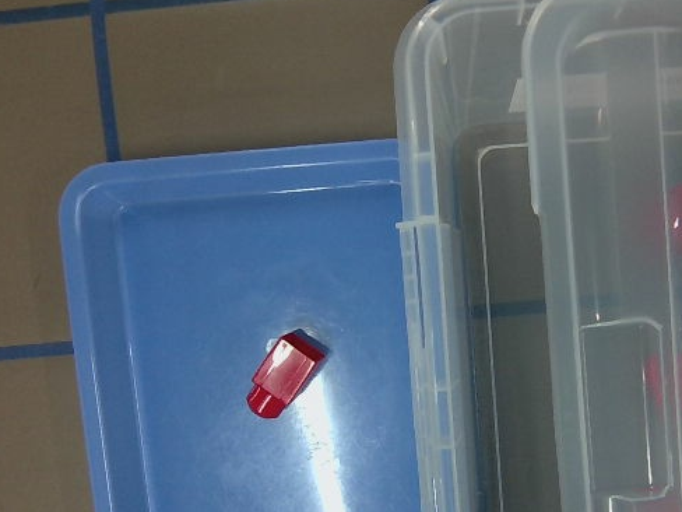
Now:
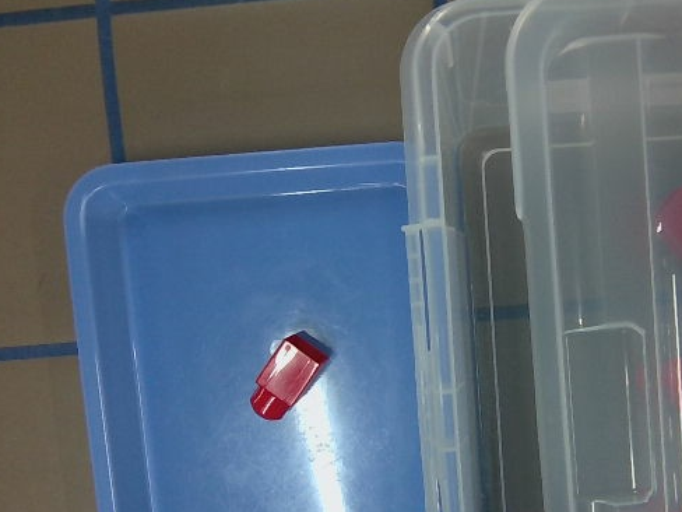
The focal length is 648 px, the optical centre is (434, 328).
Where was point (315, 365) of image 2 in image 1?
[311, 363]
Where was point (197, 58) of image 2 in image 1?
[192, 55]
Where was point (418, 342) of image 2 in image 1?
[413, 339]
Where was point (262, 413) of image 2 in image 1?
[258, 411]
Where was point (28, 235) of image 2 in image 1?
[23, 235]
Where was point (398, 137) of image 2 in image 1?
[392, 134]
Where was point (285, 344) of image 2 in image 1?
[281, 342]
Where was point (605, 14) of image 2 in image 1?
[599, 9]
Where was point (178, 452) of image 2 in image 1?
[175, 451]
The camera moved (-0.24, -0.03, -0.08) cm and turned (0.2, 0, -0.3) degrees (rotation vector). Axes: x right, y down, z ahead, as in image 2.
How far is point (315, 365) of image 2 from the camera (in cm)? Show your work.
Same point in image 1: (311, 363)
Lens distortion: small
Without the rotation = (311, 363) rotated by (-0.2, 0, 0.3) degrees = (311, 365)
Parallax in x = 311 - 315 = -4 px, too small to triangulate
Depth ≈ 44.3 cm
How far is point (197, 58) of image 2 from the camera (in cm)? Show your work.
Same point in image 1: (192, 55)
Lens distortion: small
Without the rotation = (192, 55) rotated by (-0.2, 0, 0.3) degrees = (194, 56)
Parallax in x = 194 - 197 = -3 px, too small to triangulate
Depth ≈ 45.7 cm
